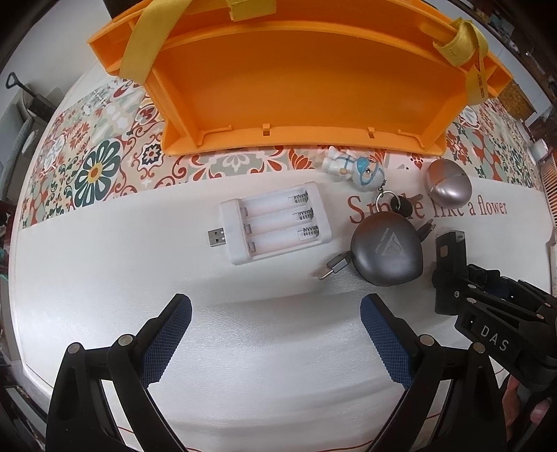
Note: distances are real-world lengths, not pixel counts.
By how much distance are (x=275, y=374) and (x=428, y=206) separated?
201 mm

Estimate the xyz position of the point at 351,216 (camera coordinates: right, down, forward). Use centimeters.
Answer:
(6.1, -1.6, 16.5)

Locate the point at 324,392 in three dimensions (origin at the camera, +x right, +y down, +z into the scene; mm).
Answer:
(39, 124, 134)

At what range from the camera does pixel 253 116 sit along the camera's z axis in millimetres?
153

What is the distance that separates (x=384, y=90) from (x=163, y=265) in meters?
0.22

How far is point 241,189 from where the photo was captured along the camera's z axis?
0.564 feet

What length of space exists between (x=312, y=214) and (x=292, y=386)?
13.4cm

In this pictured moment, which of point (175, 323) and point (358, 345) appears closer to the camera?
point (175, 323)

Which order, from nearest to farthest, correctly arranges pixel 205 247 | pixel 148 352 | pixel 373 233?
pixel 148 352 < pixel 373 233 < pixel 205 247

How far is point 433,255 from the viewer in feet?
0.52

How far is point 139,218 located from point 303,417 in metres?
0.23

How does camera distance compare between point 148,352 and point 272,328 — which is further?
point 272,328

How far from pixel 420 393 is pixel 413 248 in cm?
11.2

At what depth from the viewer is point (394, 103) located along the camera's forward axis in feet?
0.42

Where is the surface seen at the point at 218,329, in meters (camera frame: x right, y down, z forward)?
(-0.043, 0.070, 0.147)

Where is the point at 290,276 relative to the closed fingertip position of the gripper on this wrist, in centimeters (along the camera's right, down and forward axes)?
(1.1, -0.5, 2.5)

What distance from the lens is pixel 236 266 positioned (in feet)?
0.52

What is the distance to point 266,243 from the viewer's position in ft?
0.51

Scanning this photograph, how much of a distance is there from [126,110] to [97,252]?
0.660 feet

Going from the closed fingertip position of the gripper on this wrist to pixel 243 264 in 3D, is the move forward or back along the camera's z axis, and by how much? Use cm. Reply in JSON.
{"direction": "forward", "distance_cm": 2.7}

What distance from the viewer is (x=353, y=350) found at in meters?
0.14

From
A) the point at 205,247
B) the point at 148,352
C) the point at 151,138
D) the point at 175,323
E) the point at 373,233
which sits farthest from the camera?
the point at 151,138

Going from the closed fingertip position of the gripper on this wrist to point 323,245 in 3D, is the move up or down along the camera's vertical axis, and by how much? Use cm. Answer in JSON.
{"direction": "up", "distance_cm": 2.8}

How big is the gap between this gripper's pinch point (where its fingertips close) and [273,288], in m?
0.02

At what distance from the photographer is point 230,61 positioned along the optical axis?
0.314 ft

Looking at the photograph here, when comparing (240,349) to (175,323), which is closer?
(175,323)

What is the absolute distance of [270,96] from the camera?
13.2 centimetres
